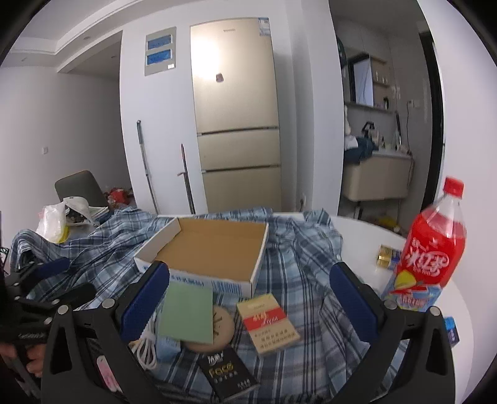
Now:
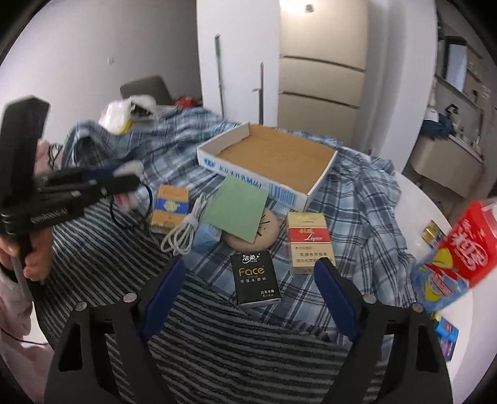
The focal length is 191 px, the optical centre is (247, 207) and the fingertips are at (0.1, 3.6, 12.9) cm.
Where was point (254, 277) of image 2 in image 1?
[226, 374]
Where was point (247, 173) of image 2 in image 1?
[187, 275]
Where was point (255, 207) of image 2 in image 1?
[204, 309]
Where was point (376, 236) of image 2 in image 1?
[330, 294]
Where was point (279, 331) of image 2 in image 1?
out of view
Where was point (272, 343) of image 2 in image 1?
out of view
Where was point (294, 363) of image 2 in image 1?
out of view
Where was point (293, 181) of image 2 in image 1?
[232, 271]
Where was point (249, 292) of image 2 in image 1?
[226, 388]
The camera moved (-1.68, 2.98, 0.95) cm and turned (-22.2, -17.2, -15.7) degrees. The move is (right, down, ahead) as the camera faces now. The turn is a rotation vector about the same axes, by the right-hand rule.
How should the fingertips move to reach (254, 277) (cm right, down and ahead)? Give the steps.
Same point in image 1: (226, 374)
Lens distortion: too large to triangulate
Depth by eye ≈ 20.2 cm
Right of the camera ≈ 0.7 cm
Down from the camera ≈ 7.8 cm
Offset = (right, down, depth) - fingertips = (0.7, 7.8, 20.2) - (0.1, 3.6, 12.9) = (0.6, 4.2, 7.3) cm
If I closed now, would that point be between the fingertips? no
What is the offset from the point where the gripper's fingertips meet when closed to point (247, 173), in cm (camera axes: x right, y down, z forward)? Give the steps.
Same point in image 1: (187, 275)
Lens distortion: too large to triangulate
Depth by eye ≈ 31.1 cm
Right of the camera = (x - centre x) * depth / focal length = (247 - 247) * 31.1 / 191 = 0.0 cm
Down from the camera = (y - centre y) * depth / focal length = (173 - 207) * 31.1 / 191 = -5.5 cm
Offset = (right, down, depth) - fingertips = (0.0, -5.5, 31.1) - (0.1, 3.6, 12.9) = (-0.1, -9.1, 18.2) cm
If I closed now, would that point be between the fingertips? no
